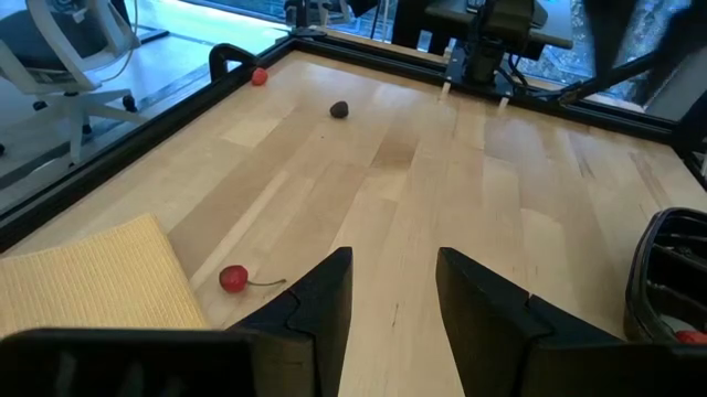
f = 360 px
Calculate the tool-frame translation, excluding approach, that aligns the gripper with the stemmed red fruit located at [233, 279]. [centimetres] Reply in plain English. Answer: To line the gripper up with the stemmed red fruit located at [233, 279] in its own frame, it should move 10.7 cm to the left and 9.7 cm down.
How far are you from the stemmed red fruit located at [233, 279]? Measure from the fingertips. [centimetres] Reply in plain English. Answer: The fingertips are 20.4 cm from the stemmed red fruit located at [233, 279].
